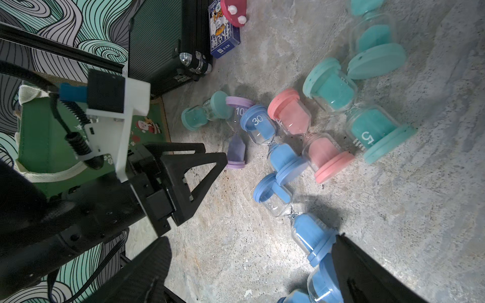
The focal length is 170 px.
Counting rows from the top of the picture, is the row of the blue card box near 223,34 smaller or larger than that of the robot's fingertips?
Smaller
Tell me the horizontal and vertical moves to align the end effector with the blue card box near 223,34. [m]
left 0.044, up 0.124
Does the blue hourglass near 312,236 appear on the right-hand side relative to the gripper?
Yes
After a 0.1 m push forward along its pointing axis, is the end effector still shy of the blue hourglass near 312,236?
No
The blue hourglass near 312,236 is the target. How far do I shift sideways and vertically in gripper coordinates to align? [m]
right 0.070, down 0.072
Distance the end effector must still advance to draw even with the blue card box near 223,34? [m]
0.290
